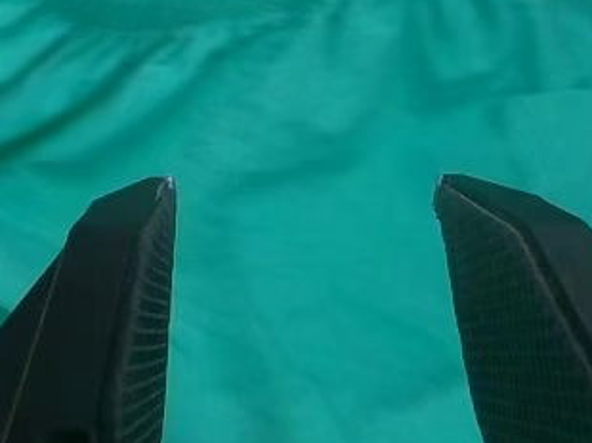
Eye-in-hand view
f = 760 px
Depth reading at the spot at (508, 62)? No need to be exact.
=> around 290 mm
In this picture, how far from the camera is the spot at (564, 350)? No need to be exact.
=> around 70 mm
How far away from the viewer does the spot at (321, 438) sit? No need to be exact.
=> around 219 mm
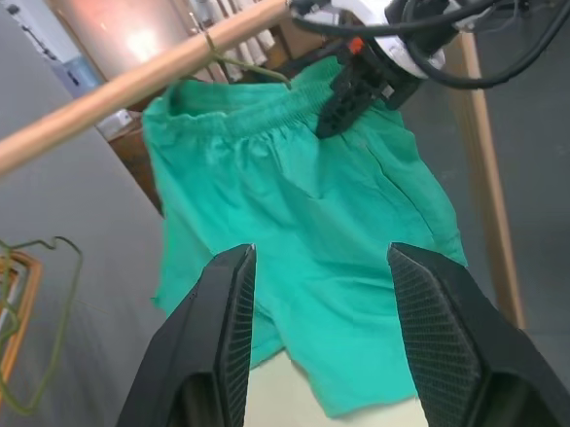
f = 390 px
Depth reading at the spot at (278, 253)? No need to be exact.
=> around 401 mm
In this picture, how far from the camera is the spot at (323, 125)? No need to be exact.
=> around 344 mm
How far away from the viewer does the spot at (350, 332) sit? No need to be exact.
=> around 378 mm
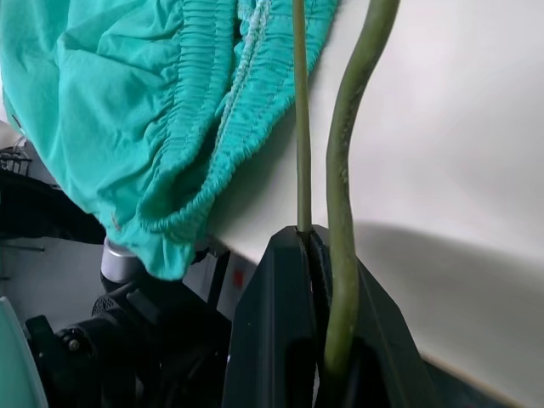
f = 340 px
Depth reading at the spot at (70, 121)? No need to be exact.
=> around 169 mm
In this picture, how far from the camera is the spot at (415, 224)? No need to be exact.
=> around 106 mm
How far away from the viewer does the spot at (240, 314) sit? No need to be exact.
=> around 65 mm
